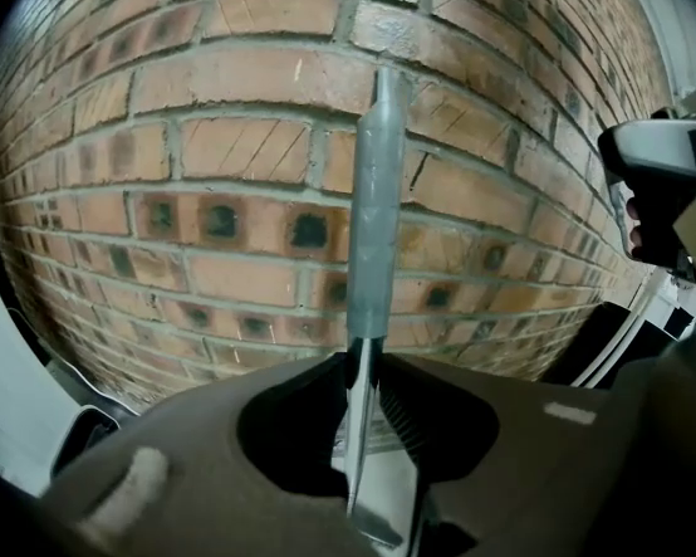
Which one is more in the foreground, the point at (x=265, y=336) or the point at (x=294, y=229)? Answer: The point at (x=294, y=229)
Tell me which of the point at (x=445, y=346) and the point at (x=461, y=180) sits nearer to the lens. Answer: The point at (x=461, y=180)
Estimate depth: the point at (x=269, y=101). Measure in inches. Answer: About 3.9 in
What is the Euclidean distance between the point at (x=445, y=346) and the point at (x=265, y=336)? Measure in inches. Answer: About 9.7 in
